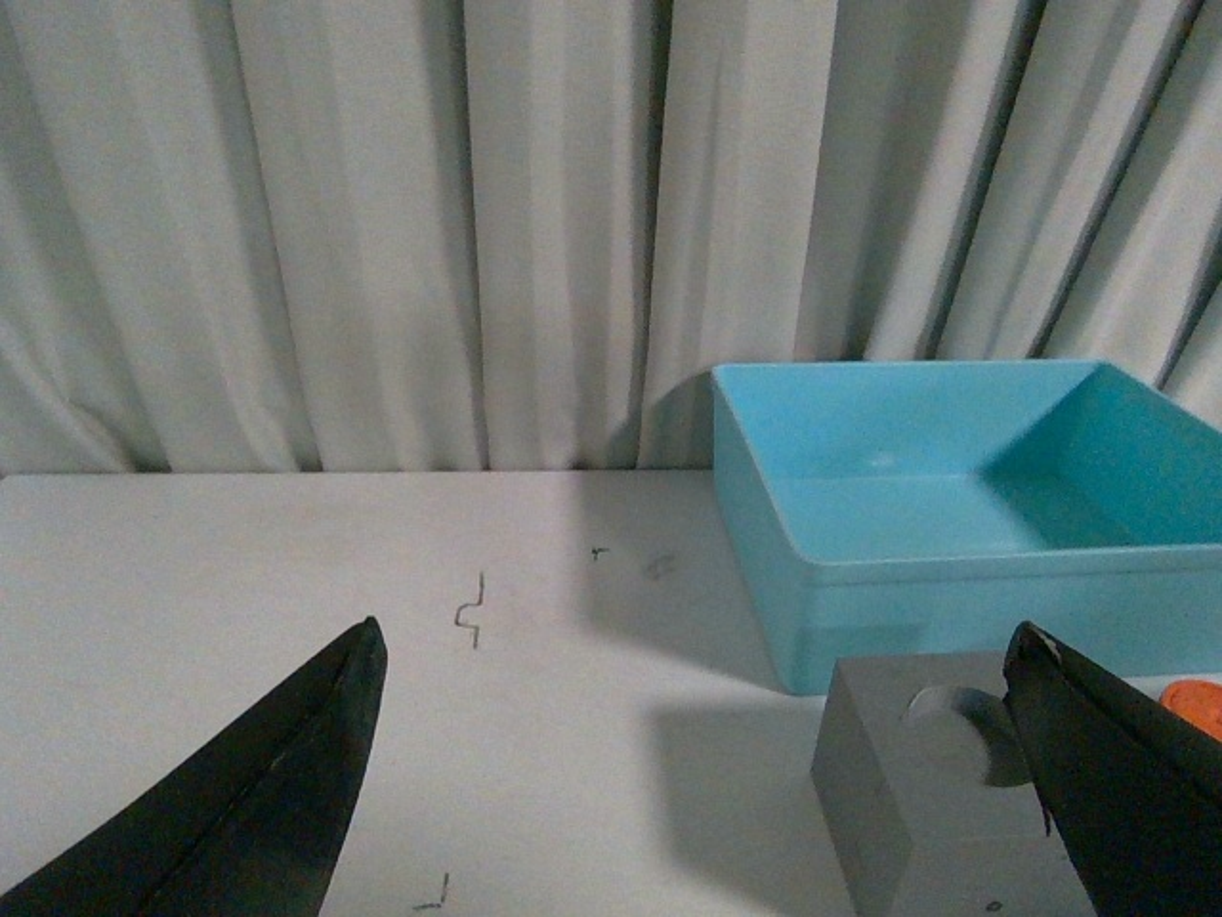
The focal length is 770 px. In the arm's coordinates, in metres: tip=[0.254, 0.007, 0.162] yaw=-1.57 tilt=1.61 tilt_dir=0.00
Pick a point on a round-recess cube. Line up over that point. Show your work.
Round-recess cube: pixel (936, 795)
Going straight down, the gripper lands: below the picture
Error right in the picture: about 0.119 m
Error up in the picture: about 0.111 m
Picture right, in the arm's axes = (cos(yaw), sin(yaw)) = (cos(-1.57), sin(-1.57)) = (0.001, -1.000)
Picture up, in the arm's axes = (-sin(yaw), cos(yaw)) = (1.000, 0.001)
Move = error right * picture right + error up * picture up = 0.119 * (0.001, -1.000) + 0.111 * (1.000, 0.001) = (0.111, -0.119) m
Target = tip + move = (0.254, 0.007) + (0.111, -0.119) = (0.365, -0.112) m
Length of the move = sqrt(0.111^2 + (-0.119)^2) = 0.163 m
Lined up before moving (within 0.02 m)? 0.163 >= 0.02, so no
